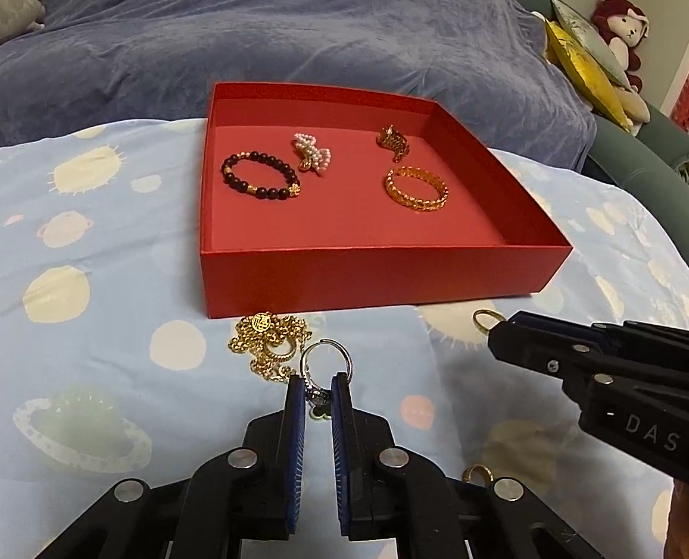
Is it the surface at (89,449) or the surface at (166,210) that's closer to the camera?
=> surface at (89,449)
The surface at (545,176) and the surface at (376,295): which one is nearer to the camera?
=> surface at (376,295)
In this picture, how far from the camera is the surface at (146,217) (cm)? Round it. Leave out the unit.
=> 22
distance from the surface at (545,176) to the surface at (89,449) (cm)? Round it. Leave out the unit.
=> 55
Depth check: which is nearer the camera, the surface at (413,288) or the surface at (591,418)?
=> surface at (591,418)
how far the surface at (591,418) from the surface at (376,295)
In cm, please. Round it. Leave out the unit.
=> 13
